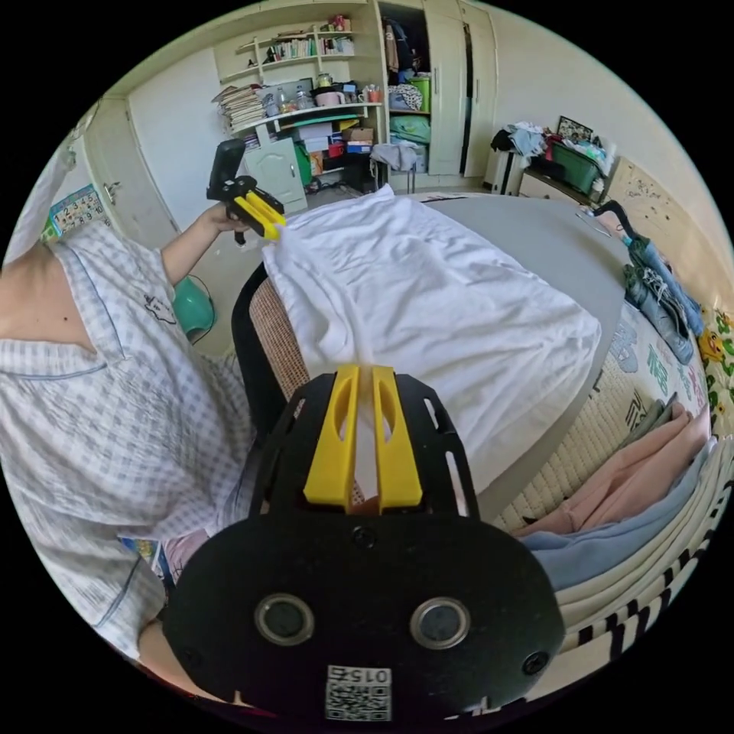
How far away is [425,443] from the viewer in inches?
2.96

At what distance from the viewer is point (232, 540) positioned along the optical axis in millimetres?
40

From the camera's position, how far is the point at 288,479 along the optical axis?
6.3 cm

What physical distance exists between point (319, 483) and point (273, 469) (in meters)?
0.02

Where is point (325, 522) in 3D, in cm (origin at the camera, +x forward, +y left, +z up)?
(4.8, 1.1, -3.9)

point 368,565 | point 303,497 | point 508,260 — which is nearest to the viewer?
point 368,565

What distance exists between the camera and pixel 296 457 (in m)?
0.07

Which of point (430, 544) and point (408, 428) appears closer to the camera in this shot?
point (430, 544)

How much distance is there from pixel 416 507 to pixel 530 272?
382mm

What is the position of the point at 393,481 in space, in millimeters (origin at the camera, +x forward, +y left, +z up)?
(63, -8, -34)

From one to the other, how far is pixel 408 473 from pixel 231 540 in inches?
2.24

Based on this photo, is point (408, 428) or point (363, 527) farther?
point (408, 428)

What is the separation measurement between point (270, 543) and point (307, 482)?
23mm

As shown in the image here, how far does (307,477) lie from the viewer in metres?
0.06

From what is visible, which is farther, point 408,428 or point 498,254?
point 498,254

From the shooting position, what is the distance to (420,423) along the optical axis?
8.3 centimetres

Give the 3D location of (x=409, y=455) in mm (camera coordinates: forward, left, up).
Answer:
(71, -14, -29)

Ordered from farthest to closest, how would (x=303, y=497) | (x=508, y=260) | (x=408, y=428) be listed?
(x=508, y=260), (x=408, y=428), (x=303, y=497)

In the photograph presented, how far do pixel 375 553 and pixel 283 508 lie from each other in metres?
0.03

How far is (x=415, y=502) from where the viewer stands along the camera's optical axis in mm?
58

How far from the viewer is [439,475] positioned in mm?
64

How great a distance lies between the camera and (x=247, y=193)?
250mm
